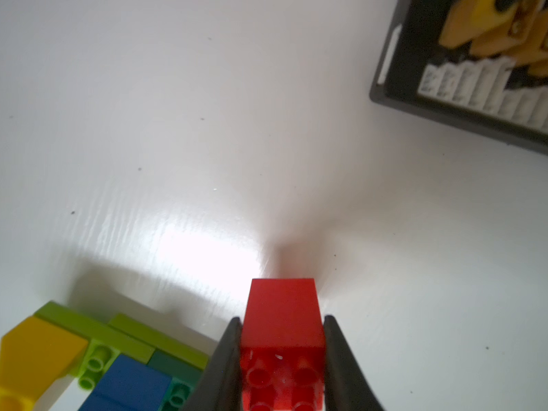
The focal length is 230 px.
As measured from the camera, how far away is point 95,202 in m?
0.120

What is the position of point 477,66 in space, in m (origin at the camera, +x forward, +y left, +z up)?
(0.086, -0.078, 0.049)

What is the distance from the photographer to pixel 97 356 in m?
0.120

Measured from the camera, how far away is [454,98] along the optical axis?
3.62 inches

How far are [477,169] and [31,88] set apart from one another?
0.714 feet

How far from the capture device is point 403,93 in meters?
0.091

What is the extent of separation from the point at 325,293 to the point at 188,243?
85 mm

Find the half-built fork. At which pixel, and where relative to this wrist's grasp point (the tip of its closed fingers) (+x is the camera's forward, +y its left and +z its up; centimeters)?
(116, 341), offset (3.1, 9.1, -1.9)

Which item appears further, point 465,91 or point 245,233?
point 245,233

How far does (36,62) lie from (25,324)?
11.6cm

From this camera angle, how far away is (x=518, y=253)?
0.132 metres

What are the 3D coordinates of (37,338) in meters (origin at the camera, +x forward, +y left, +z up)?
(0.115, 0.116, -0.061)

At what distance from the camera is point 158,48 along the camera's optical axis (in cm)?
10.1

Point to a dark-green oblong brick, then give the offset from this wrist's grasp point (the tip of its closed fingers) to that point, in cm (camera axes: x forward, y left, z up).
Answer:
[174,366], offset (3.6, 6.2, -3.5)

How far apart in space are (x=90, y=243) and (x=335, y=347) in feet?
0.434

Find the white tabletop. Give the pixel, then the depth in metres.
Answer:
(194, 142), 0.112 metres

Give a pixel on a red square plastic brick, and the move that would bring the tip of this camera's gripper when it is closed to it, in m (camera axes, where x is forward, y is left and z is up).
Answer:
[282, 306], offset (0.001, 0.002, 0.011)

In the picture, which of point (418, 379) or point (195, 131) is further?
point (418, 379)

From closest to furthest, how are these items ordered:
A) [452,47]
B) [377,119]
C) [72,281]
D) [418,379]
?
1. [452,47]
2. [377,119]
3. [72,281]
4. [418,379]

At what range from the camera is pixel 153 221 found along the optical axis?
12.3cm

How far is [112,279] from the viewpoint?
13.3 centimetres
